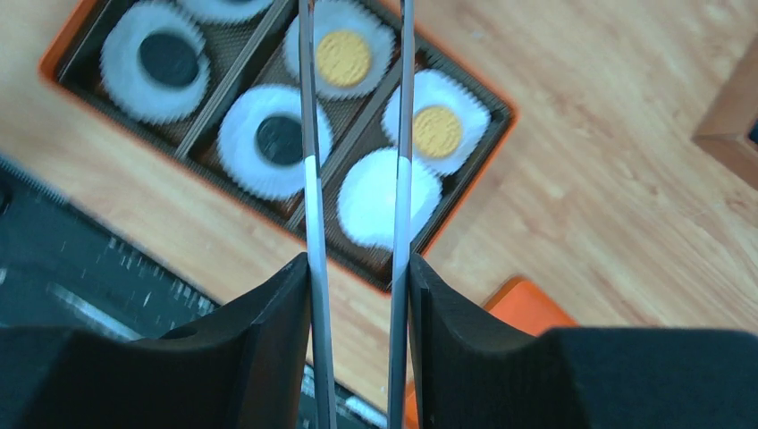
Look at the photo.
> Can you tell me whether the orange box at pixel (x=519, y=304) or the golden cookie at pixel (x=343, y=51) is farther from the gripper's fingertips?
the orange box
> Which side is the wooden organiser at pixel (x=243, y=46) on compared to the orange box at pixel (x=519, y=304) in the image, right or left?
left
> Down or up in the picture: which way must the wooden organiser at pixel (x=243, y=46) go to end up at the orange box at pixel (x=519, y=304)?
down
